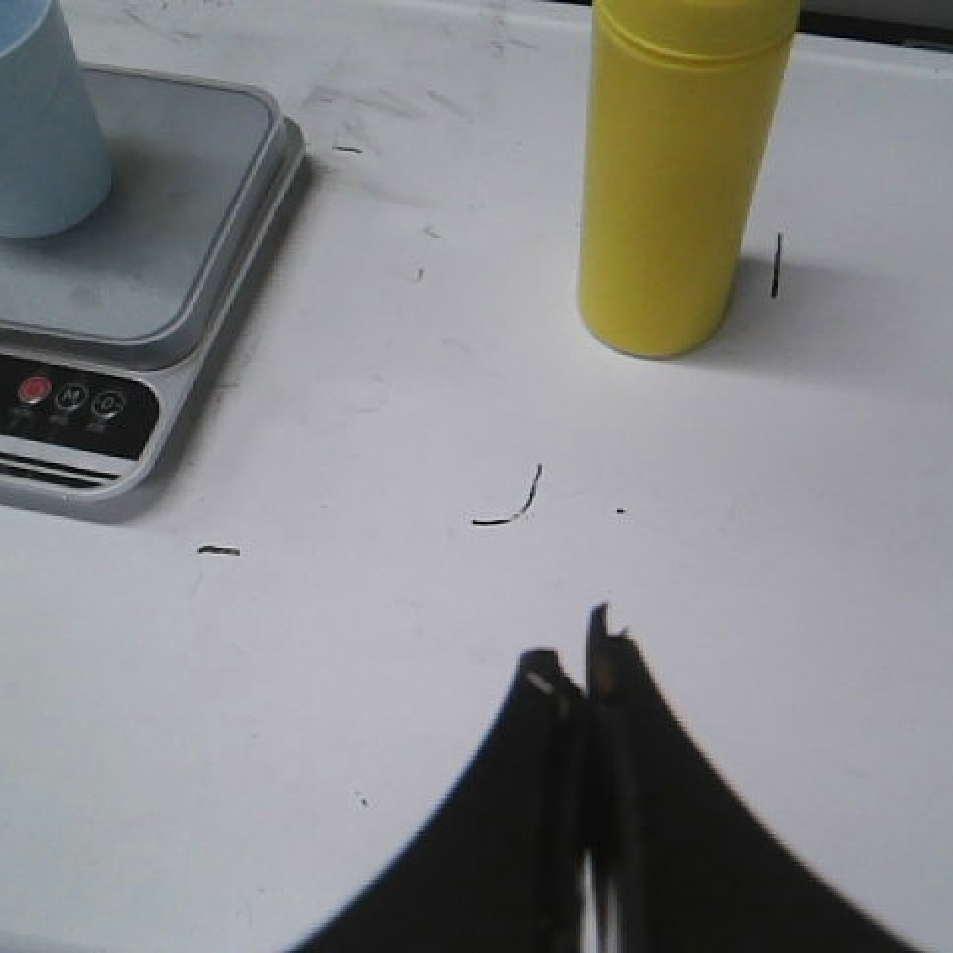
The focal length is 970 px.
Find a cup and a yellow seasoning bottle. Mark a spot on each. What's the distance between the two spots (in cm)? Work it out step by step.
Cup: at (20, 147), depth ≈ 34.1 cm
Yellow seasoning bottle: at (685, 70), depth ≈ 28.9 cm
Difference across the image ≈ 22.4 cm
Depth difference = 34.1 − 28.9 = 5.2 cm
Distance = √(difference across the image² + depth difference²) = √(22.4² + 5.2²) = 23.0 cm
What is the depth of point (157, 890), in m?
0.30
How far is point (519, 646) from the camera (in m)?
0.35
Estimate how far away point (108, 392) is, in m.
0.37
